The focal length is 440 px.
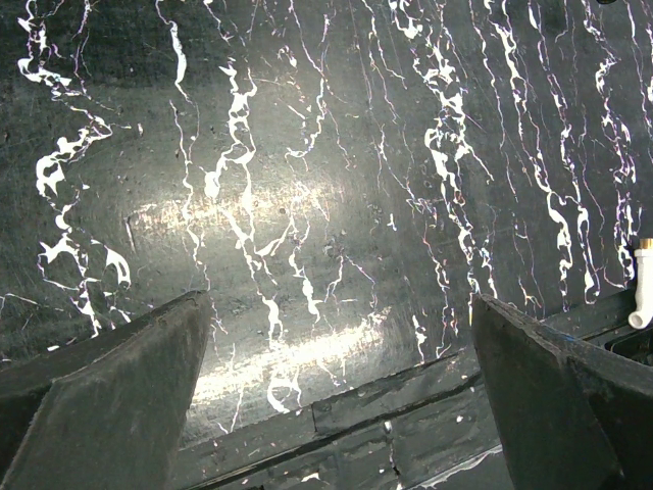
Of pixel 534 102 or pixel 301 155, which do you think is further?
pixel 534 102

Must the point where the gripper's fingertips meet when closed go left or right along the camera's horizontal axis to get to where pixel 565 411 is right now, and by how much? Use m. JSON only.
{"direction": "right", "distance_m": 0.045}

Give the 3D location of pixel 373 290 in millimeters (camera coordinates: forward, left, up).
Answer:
(386, -42, -40)

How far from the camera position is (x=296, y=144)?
14.66 inches

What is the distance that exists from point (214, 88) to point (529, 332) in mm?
317

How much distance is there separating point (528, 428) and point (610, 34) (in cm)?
65.0

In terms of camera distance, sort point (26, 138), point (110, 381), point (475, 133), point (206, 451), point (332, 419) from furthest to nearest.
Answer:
point (475, 133) → point (332, 419) → point (206, 451) → point (26, 138) → point (110, 381)

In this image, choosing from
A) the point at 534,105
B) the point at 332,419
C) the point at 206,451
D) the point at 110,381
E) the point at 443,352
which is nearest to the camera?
the point at 110,381

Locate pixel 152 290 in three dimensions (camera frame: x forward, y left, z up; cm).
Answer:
(31.8, 12.3, -3.2)

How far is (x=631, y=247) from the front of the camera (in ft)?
1.75

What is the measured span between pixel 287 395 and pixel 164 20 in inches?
11.96

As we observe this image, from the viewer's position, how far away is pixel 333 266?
1.223 ft

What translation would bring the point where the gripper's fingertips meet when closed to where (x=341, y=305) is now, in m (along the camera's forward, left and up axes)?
(0.223, -0.008, -0.032)

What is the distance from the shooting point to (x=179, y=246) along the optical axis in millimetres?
328

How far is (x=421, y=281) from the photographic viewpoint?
406mm

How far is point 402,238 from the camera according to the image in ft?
1.32

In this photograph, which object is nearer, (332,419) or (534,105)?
(332,419)

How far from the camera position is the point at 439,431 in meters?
0.40

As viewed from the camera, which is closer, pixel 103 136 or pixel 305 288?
pixel 103 136

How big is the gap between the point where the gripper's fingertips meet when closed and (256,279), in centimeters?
20.6

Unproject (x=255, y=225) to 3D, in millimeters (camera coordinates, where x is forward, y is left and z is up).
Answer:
(352, 56, 16)

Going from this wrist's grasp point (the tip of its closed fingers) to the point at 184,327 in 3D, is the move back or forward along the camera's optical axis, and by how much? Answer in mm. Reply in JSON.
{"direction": "back", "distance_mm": 22}

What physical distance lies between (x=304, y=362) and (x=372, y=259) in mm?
106

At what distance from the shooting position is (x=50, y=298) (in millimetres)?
293

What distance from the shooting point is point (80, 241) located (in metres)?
0.30

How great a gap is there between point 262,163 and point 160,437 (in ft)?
0.90

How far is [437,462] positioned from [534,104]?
39.5 centimetres
